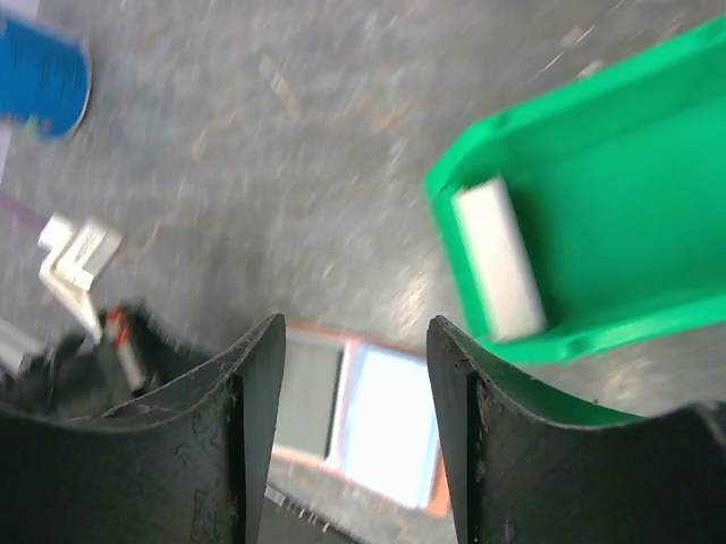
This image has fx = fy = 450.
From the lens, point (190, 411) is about 7 cm away.
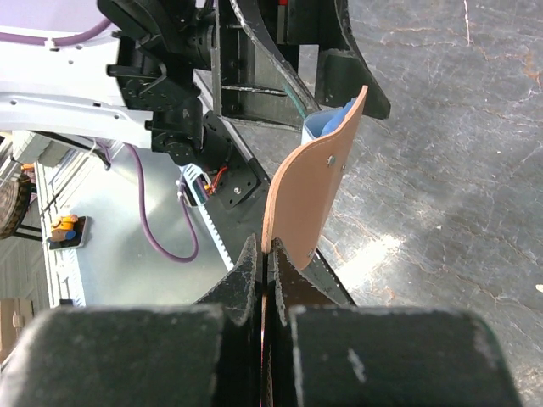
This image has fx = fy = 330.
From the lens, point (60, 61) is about 33 cm away.
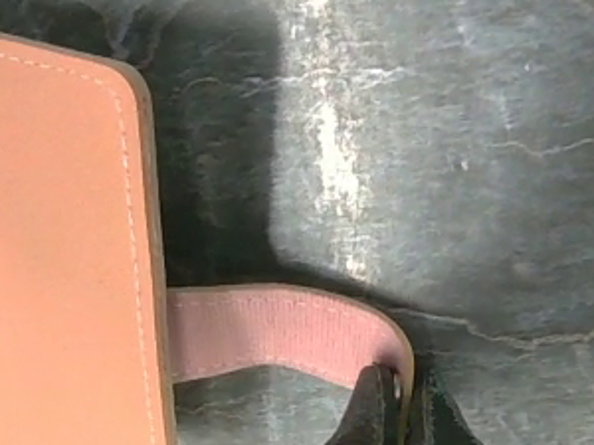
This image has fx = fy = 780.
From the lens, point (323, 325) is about 15 cm away.
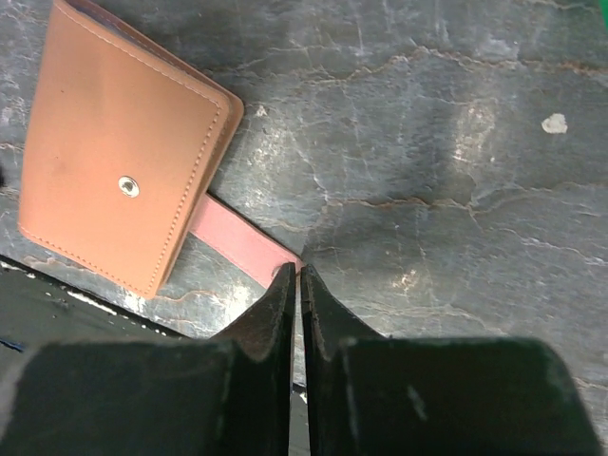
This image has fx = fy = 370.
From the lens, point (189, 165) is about 14 cm away.
